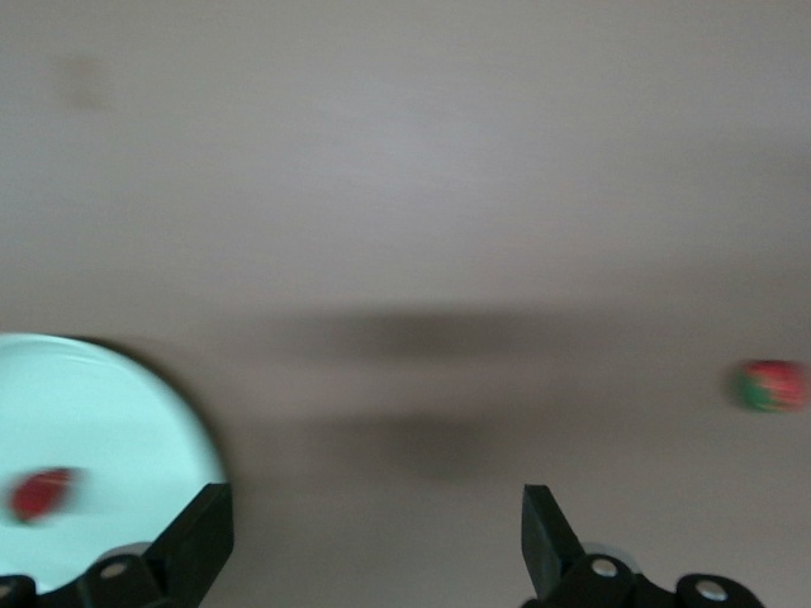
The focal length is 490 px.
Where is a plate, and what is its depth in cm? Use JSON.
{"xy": [90, 418], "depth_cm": 30.3}
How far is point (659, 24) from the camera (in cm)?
26.6
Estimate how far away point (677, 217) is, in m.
0.282
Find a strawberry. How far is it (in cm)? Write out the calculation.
Position in the image: (771, 384)
Endpoints: (771, 361), (771, 411)
Apparent span = 411 - 361 = 50 px
Real span: about 3.2 cm
Depth = focal length * real span / apparent span = 490 * 3.2 / 50 = 31.4 cm
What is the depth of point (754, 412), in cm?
29.9
